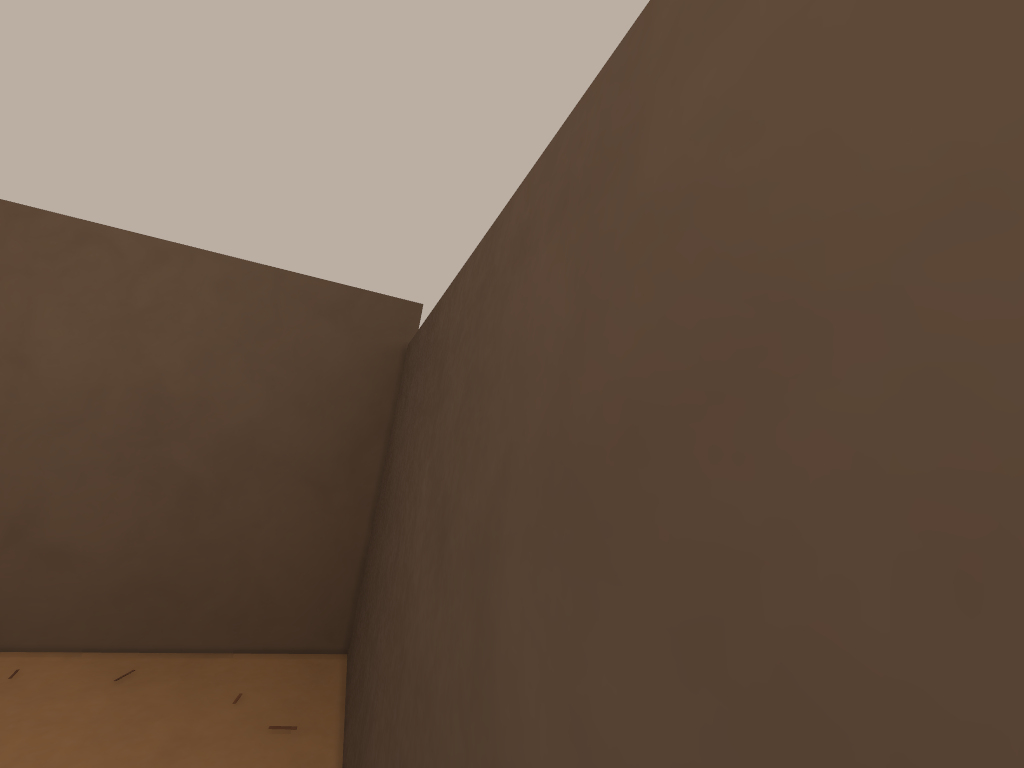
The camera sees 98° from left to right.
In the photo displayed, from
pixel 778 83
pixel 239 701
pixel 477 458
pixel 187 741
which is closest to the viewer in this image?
pixel 778 83

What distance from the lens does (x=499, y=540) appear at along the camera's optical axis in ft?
2.12

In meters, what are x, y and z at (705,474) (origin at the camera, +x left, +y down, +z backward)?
(-0.130, 0.061, -0.300)

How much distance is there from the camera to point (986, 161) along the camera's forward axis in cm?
18.7

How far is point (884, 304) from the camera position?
214 mm

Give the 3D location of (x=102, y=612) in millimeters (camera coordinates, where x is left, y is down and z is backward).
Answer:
(2216, 1236, -2424)

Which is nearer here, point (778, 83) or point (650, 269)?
point (778, 83)

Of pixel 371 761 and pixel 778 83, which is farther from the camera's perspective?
pixel 371 761

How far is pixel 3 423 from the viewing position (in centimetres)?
234.4

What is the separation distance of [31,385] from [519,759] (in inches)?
127.42

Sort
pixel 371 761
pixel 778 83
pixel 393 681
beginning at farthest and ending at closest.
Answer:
pixel 371 761 → pixel 393 681 → pixel 778 83

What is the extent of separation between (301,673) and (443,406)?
2.22 metres

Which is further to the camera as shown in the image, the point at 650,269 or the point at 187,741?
the point at 187,741

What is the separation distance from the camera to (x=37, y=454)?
2.38m

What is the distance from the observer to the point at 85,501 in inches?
95.74

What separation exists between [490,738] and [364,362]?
264.8 cm

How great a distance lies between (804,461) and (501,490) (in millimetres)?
489

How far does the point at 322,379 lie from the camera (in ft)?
9.38

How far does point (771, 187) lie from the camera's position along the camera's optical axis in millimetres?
294

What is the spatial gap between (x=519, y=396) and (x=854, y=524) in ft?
1.65

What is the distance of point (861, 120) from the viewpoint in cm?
24.4

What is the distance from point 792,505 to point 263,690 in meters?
2.95

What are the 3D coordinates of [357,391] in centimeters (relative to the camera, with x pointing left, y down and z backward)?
(100.8, 4.9, -292.3)
